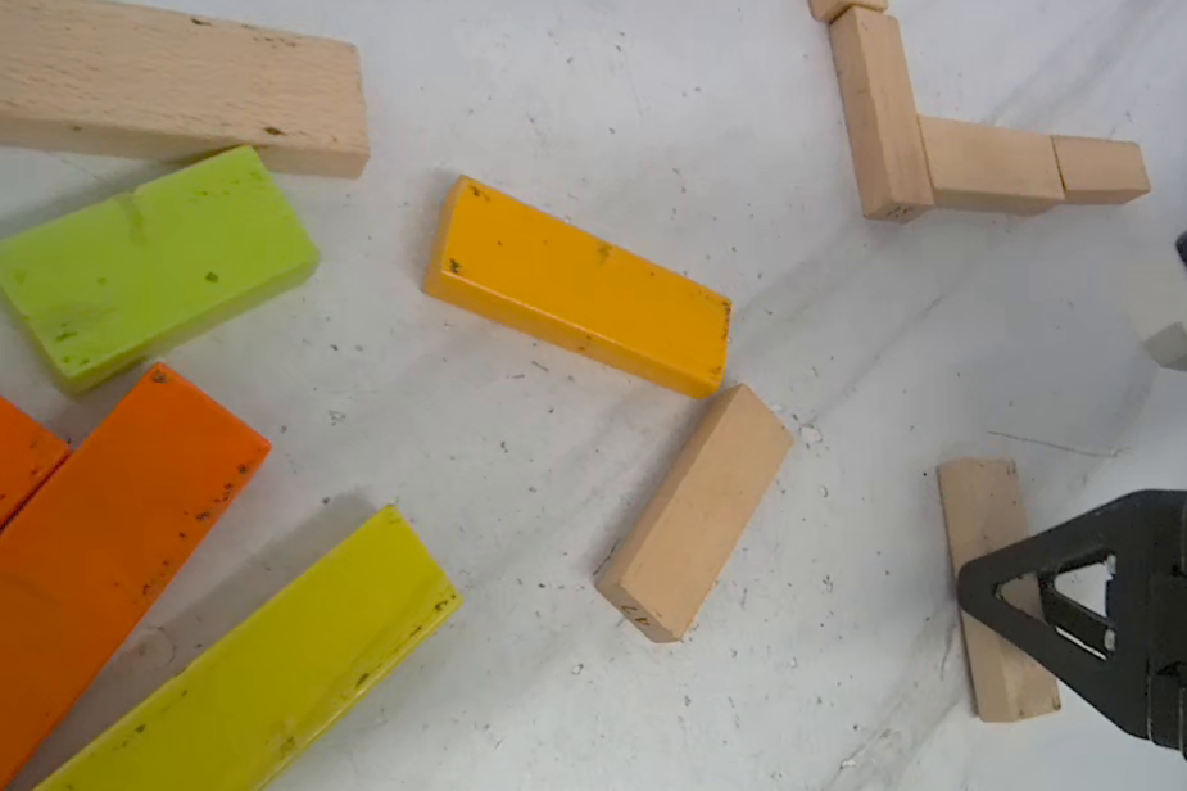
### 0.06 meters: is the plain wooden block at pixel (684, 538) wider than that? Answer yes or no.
No.

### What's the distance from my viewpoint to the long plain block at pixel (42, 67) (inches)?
7.2 inches.

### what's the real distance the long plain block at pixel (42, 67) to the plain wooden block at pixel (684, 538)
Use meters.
0.183 meters.

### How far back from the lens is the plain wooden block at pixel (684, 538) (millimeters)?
247 millimeters.

